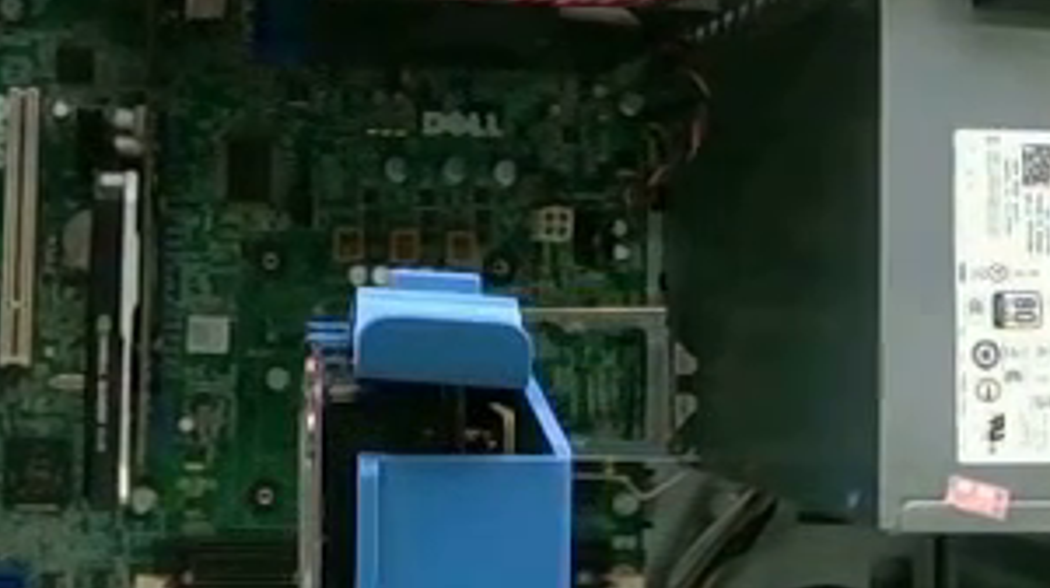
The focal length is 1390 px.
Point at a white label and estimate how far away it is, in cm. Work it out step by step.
Location: (1037, 194)
Edge pixels: (1041, 134), (1041, 463)
Apparent size = 463 - 134 = 329 px
Physical size ≈ 7.7 cm
Distance from the camera = focal length · physical size / apparent size = 1390 · 7.7 / 329 = 32.5 cm
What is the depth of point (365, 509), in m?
0.12
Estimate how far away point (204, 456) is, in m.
0.44
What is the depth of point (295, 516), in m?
0.44
